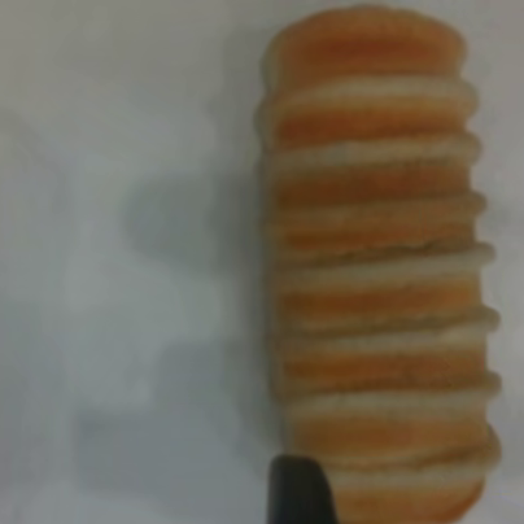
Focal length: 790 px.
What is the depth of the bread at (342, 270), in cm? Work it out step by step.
True size ≈ 6.1 cm
Edges: (264, 274), (487, 263)
Apparent size = √((487 - 264)² + (274 - 263)²) = 223 px
Depth = focal length × true size / apparent size = 790 × 6.1 / 223 = 21.6 cm
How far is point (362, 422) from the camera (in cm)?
21.4
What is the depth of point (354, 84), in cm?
21.3
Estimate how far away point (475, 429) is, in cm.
21.6
